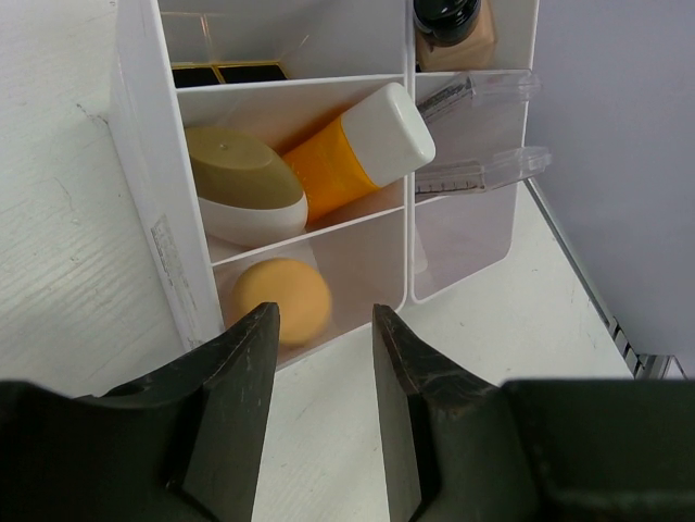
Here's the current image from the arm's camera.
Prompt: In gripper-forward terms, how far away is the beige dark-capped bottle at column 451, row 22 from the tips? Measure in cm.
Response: ~7.7 centimeters

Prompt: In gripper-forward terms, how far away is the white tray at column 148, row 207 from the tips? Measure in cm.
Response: ~5.8 centimeters

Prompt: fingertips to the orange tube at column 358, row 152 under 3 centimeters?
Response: No

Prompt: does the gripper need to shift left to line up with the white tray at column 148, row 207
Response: Yes

